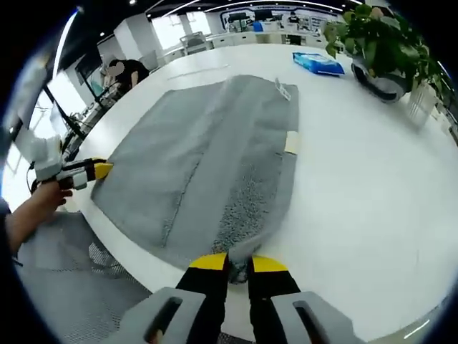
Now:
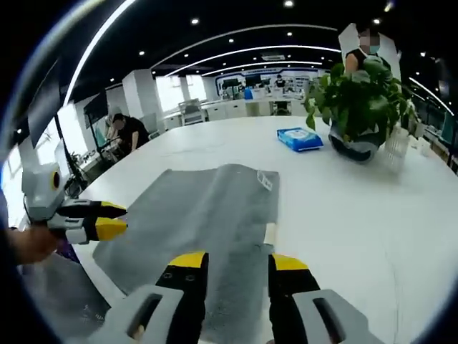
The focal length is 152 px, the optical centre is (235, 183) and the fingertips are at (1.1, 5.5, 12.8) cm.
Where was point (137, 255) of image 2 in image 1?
[133, 178]
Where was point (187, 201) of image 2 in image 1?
[191, 113]
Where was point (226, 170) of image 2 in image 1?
[236, 81]
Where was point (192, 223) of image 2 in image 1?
[197, 132]
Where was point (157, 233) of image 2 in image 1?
[156, 149]
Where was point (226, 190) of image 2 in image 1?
[237, 98]
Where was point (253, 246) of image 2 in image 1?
[273, 154]
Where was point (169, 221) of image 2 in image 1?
[171, 135]
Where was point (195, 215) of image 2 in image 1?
[201, 123]
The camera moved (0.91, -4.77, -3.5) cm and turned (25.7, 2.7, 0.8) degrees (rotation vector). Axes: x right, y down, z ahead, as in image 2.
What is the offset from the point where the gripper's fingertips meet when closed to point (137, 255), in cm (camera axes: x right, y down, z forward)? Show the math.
Same point in image 1: (133, 178)
Lens distortion: too large to triangulate
Estimated depth ≈ 20.3 cm
Right of the camera ≈ -17.1 cm
Down from the camera ≈ 12.5 cm
From the fingertips = (right, down, depth) − fingertips = (-17.1, 12.5, 20.3) − (1.1, 5.5, 12.8) = (-18.2, 7.0, 7.5) cm
Is that point where the fingertips would close? no
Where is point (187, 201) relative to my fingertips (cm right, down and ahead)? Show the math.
Same point in image 1: (191, 113)
Lens distortion: too large to triangulate
Estimated depth ≈ 30.2 cm
Right of the camera ≈ -10.0 cm
Down from the camera ≈ 3.7 cm
From the fingertips = (right, down, depth) − fingertips = (-10.0, 3.7, 30.2) − (1.1, 5.5, 12.8) = (-11.1, -1.8, 17.4) cm
Is that point where the fingertips would close? no
